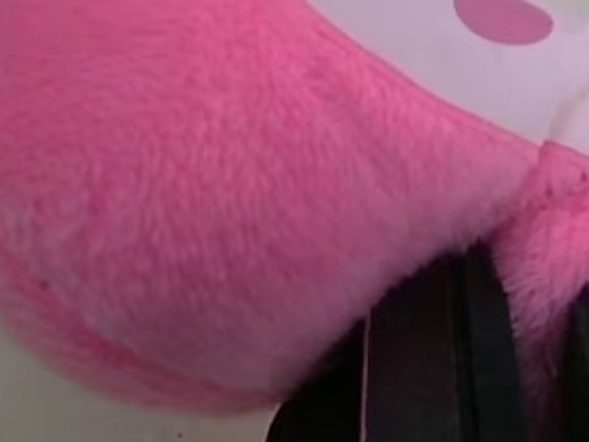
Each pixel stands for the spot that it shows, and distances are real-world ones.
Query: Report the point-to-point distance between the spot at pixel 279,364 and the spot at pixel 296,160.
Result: 1.6 cm
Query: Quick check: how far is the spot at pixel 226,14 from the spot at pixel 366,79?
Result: 1.3 cm
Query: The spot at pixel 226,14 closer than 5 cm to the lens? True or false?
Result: False
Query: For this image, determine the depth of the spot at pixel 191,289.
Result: 6.6 cm
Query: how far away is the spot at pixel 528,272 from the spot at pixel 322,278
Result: 1.6 cm
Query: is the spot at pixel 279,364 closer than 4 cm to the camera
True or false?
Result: False
